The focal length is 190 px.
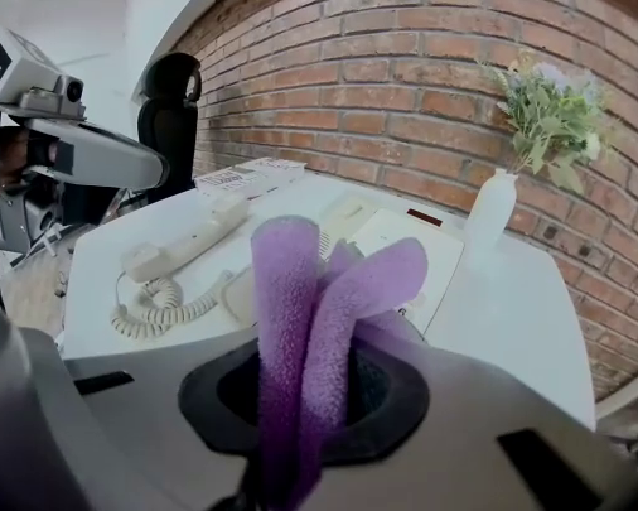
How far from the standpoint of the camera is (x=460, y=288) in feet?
0.688

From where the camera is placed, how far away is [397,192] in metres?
0.417

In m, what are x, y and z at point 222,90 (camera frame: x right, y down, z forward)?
(-0.399, -0.674, 0.555)

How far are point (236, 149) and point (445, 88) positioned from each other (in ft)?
2.492

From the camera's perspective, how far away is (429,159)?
337 mm

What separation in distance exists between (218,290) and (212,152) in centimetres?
96.8

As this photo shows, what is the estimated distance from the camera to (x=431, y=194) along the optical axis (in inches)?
14.71

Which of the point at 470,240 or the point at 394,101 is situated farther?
the point at 394,101

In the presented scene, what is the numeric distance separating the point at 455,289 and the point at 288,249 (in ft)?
0.735

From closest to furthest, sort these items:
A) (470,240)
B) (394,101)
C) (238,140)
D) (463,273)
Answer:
(463,273) → (470,240) → (394,101) → (238,140)

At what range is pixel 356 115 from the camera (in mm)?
370

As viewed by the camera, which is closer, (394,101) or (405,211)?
(405,211)

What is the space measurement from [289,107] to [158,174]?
0.514 metres

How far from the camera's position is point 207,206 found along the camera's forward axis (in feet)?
1.152

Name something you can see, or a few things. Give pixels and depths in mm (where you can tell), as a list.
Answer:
- folded purple cloth (308, 312)
- white desk phone (438, 263): 152 mm
- coiled cord (162, 308)

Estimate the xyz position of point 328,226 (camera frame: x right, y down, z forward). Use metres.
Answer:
(0.010, -0.031, 0.205)

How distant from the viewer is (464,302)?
19.3 centimetres

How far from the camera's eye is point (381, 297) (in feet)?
0.264
